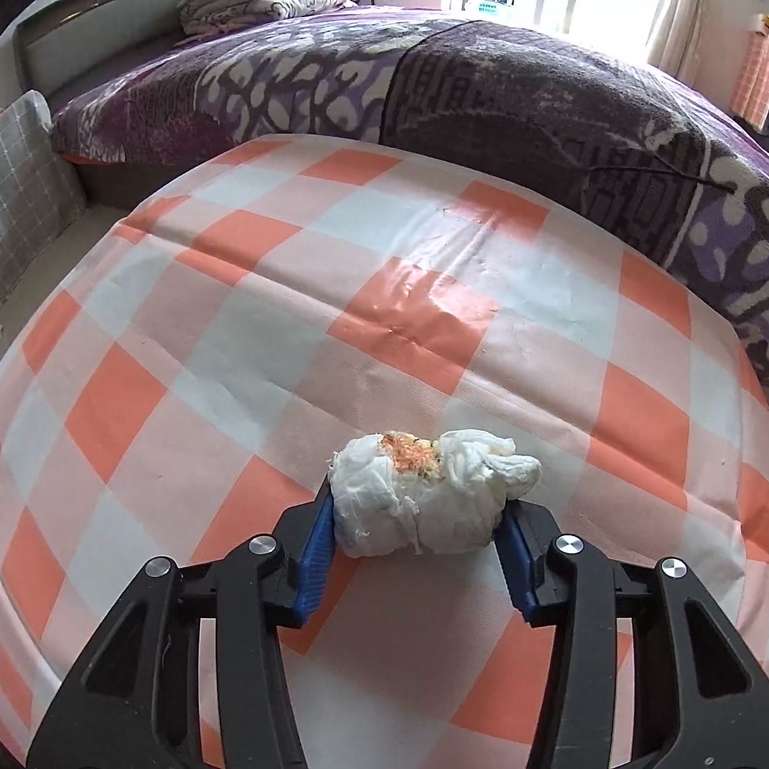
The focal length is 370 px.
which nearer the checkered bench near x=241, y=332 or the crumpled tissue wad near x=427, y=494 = the crumpled tissue wad
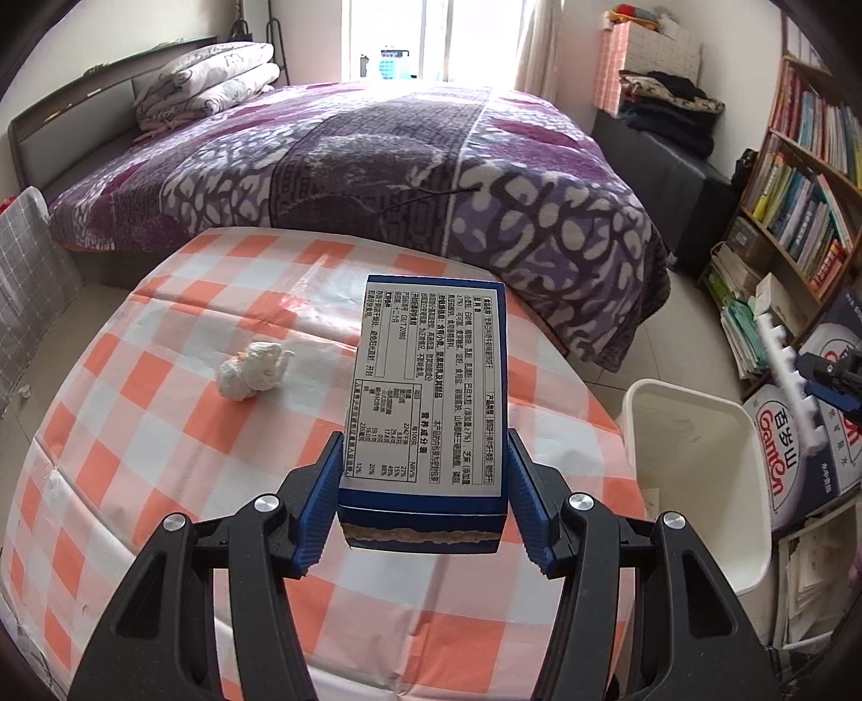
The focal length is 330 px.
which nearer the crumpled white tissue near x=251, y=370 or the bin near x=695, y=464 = the crumpled white tissue
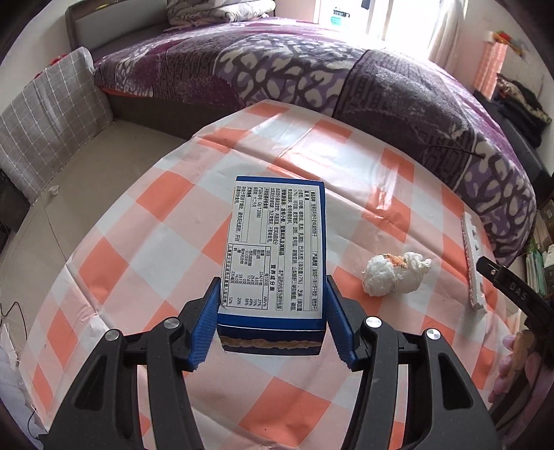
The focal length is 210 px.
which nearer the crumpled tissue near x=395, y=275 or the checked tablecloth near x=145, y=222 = the crumpled tissue
